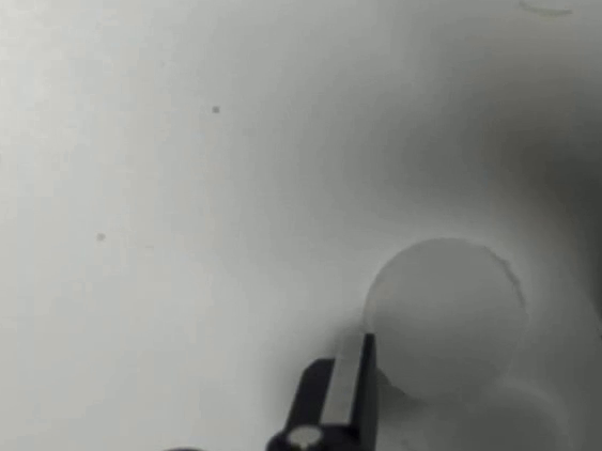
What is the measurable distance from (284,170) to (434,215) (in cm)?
3.7

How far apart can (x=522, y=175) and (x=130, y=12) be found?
95 millimetres

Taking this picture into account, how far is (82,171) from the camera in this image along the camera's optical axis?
0.172 m

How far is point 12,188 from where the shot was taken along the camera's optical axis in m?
0.172

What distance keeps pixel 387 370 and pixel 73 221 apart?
0.260ft

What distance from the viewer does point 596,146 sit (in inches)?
6.92

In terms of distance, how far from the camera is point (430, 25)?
169 mm

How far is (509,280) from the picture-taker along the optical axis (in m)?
0.180

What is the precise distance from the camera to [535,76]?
172 mm

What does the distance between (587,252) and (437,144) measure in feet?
0.161

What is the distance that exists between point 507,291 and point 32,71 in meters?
0.118

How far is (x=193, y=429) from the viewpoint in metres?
0.183

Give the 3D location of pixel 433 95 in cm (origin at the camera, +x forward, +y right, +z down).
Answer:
(17.2, 3.1, -3.1)

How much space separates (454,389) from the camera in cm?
18.1

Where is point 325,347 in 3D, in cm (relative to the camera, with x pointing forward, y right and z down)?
(18.1, 0.6, 3.0)

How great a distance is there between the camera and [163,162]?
0.172 metres

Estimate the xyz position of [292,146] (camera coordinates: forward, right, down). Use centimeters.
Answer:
(17.3, -0.1, -1.8)

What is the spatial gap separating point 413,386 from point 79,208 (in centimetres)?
8.7
